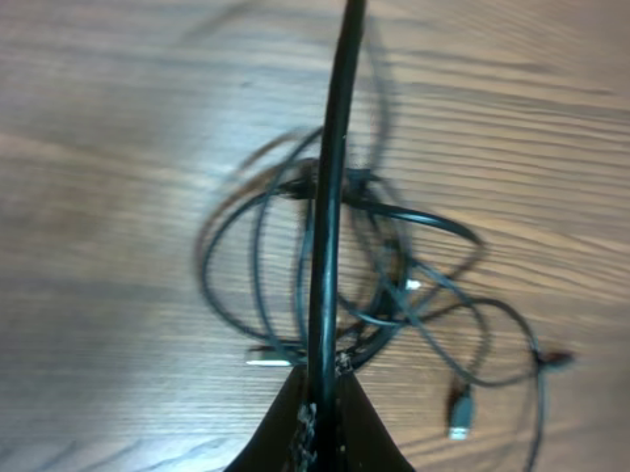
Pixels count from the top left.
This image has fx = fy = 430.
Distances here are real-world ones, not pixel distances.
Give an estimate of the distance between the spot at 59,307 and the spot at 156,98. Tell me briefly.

Somewhere around 12.2 centimeters.

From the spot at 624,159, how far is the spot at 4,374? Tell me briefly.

About 46.1 centimeters apart.

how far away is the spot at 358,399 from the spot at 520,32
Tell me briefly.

Just about 31.8 centimeters.

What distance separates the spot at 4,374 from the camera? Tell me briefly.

Estimated at 22.3 centimeters.

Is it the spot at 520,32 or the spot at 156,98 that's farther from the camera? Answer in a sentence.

It's the spot at 520,32.

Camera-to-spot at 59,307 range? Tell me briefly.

Around 22.8 centimeters.

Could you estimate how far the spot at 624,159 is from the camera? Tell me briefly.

35.0 centimeters or so.

